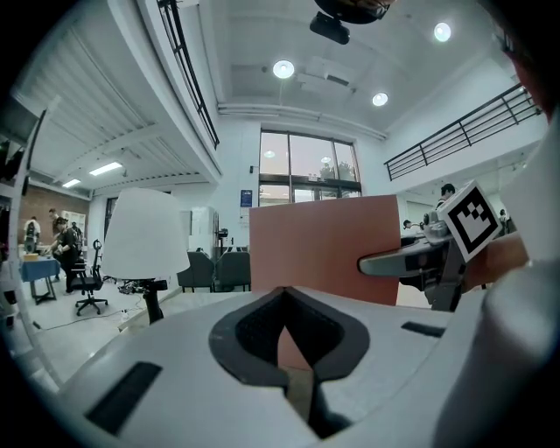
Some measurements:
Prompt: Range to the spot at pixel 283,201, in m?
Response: around 3.840 meters

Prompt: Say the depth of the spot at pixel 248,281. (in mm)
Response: around 1479 millimeters

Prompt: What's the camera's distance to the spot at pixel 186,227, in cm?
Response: around 267.3 centimeters

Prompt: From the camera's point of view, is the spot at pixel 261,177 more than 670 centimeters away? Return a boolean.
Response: false

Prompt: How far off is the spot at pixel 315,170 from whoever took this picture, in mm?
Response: around 4159 millimeters

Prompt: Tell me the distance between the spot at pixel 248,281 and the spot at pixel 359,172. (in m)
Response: around 5.111 meters

